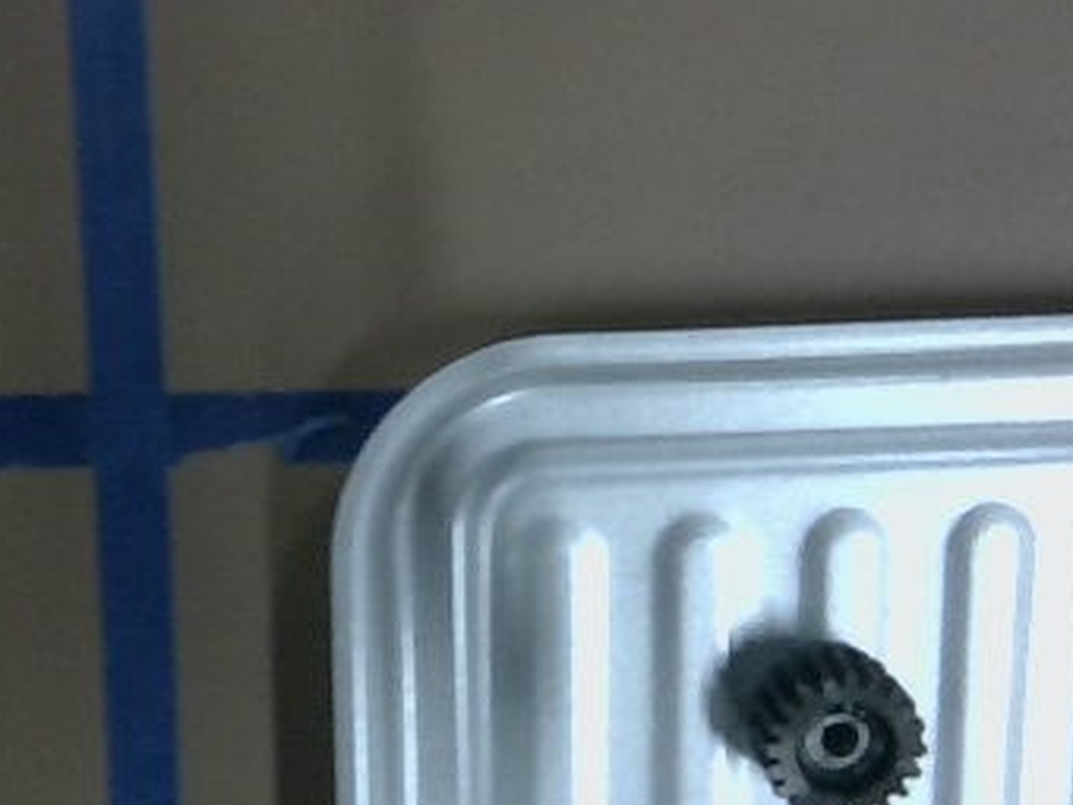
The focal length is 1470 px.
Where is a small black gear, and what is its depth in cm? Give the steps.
Position in the image: (837, 737)
Edge pixels: (767, 666), (894, 793)
Apparent size = sqrt((894 - 767)**2 + (793 - 666)**2) = 180 px
Physical size ~ 2.3 cm
Depth = focal length * physical size / apparent size = 1470 * 2.3 / 180 = 18.8 cm
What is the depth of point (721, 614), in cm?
19.7
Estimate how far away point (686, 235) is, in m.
0.191
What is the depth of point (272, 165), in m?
0.187
